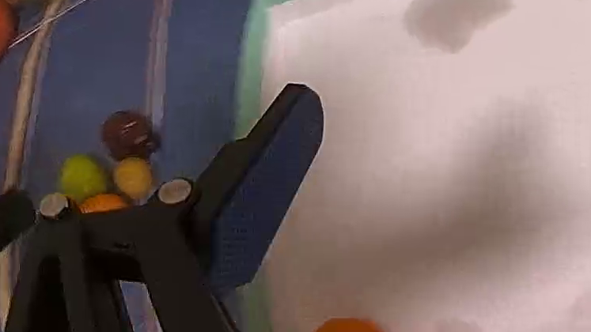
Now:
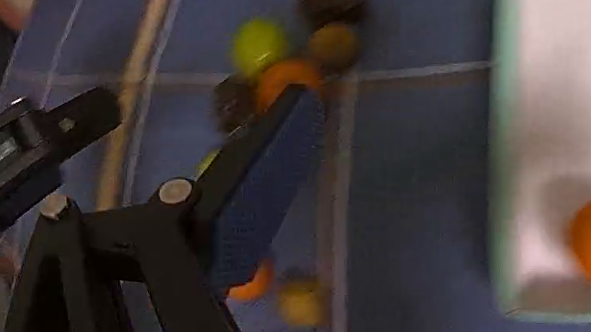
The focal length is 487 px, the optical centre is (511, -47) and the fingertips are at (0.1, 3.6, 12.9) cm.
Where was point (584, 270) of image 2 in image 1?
out of view
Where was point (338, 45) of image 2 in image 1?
[132, 178]
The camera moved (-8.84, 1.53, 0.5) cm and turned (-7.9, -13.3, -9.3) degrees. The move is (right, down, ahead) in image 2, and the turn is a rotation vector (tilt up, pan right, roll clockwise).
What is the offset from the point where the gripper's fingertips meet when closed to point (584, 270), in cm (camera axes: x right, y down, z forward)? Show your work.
In image 1: out of view, so can't triangulate
Estimated depth ≈ 15.3 cm
Right of the camera ≈ 2.7 cm
Down from the camera ≈ 11.9 cm
From the fingertips = (right, down, depth) - fingertips = (2.7, 11.9, 15.3) - (0.1, 3.6, 12.9) = (2.6, 8.3, 2.4) cm
Between the fingers? no
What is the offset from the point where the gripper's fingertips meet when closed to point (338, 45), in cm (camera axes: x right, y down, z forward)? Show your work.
In image 1: (132, 178)
Lens distortion: too large to triangulate
Estimated depth ≈ 25.4 cm
Right of the camera ≈ -9.6 cm
Down from the camera ≈ 5.1 cm
From the fingertips = (right, down, depth) - fingertips = (-9.6, 5.1, 25.4) - (0.1, 3.6, 12.9) = (-9.7, 1.5, 12.5) cm
Between the fingers? no
